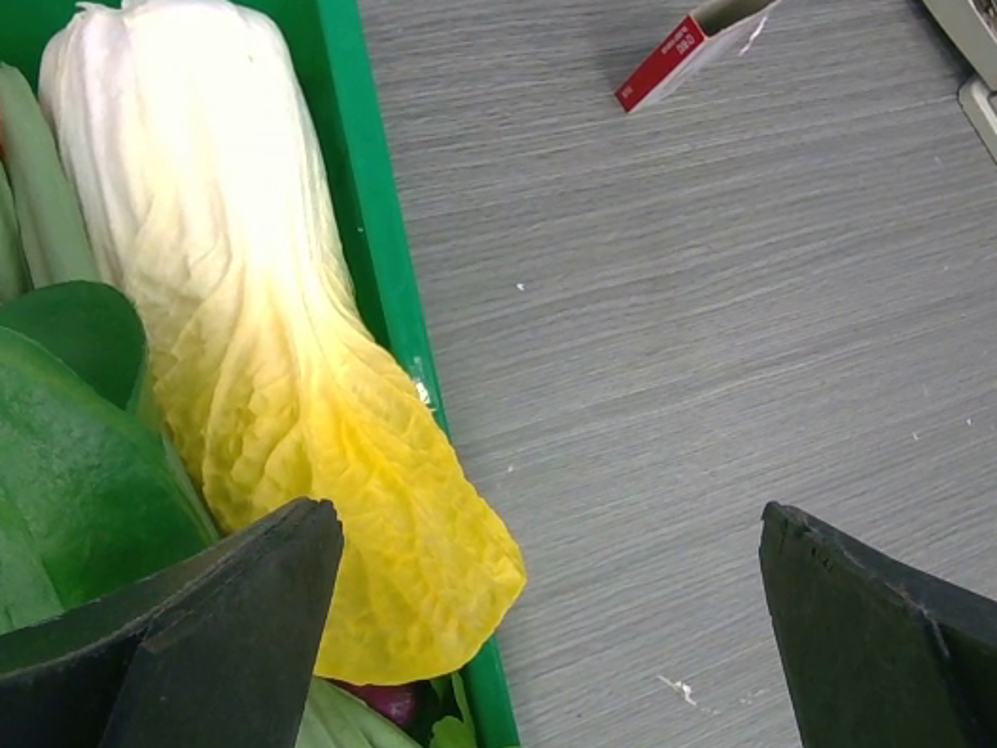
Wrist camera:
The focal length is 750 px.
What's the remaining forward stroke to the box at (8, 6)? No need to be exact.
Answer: 5 in.
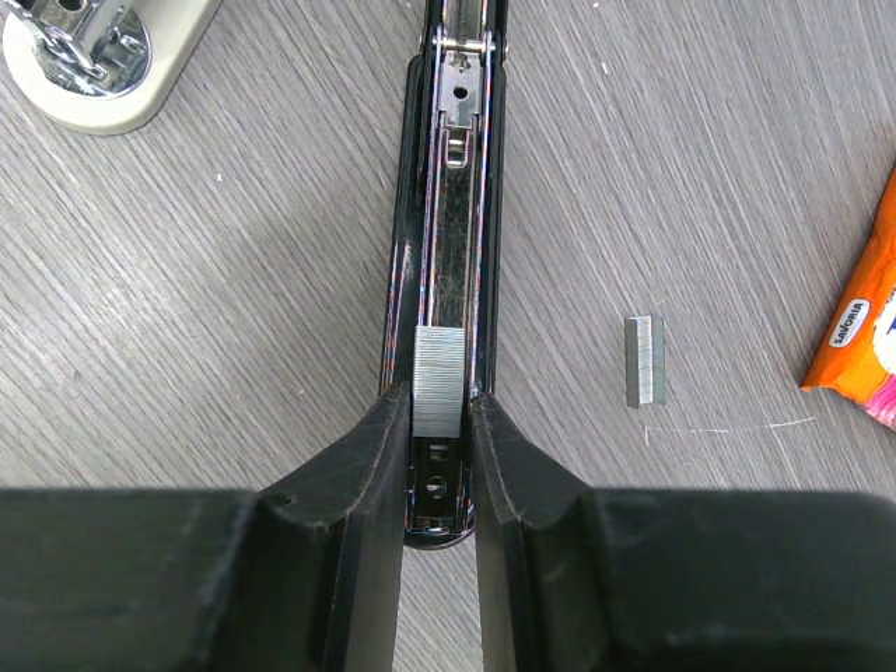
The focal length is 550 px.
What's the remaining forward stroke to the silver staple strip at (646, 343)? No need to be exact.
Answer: 2 in.
